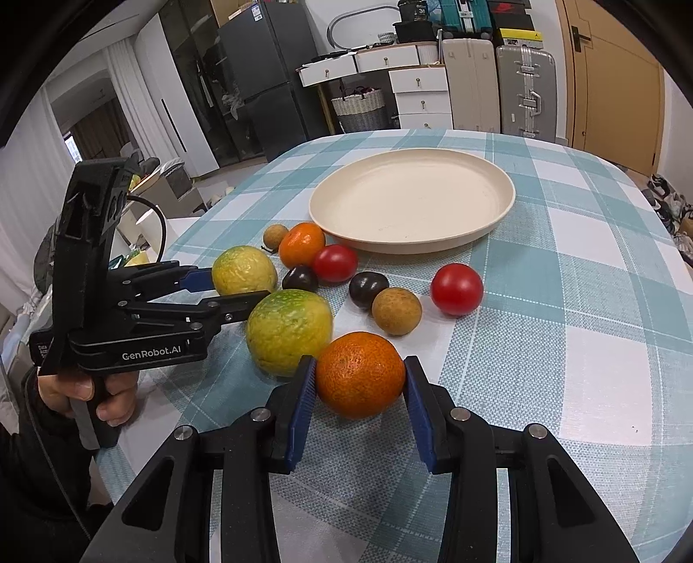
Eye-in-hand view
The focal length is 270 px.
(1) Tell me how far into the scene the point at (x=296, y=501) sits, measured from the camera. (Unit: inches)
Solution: It's about 4.5 in away.
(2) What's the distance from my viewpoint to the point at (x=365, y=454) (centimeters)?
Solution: Approximately 12.8 cm.
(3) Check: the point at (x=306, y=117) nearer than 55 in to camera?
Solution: nope
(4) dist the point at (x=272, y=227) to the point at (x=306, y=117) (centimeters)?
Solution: I get 214.0 cm.
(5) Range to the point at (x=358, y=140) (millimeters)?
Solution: Looks like 507 mm.
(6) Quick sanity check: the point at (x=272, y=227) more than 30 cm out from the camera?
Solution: nope
